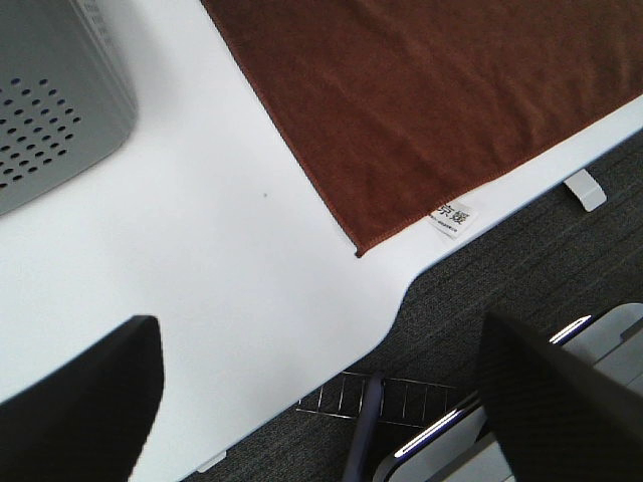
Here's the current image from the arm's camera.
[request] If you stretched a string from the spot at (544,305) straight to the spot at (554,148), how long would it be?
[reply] approximately 36.8 in
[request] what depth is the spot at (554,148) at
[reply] approximately 14.3 in
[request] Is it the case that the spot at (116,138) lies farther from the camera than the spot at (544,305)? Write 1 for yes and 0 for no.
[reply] 0
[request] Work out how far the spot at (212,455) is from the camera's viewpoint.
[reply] approximately 11.7 in
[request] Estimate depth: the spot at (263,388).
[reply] approximately 12.2 in
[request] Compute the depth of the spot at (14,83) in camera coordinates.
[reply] approximately 10.1 in
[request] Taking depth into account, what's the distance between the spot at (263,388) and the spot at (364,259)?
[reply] approximately 4.1 in
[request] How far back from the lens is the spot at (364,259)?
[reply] approximately 13.2 in
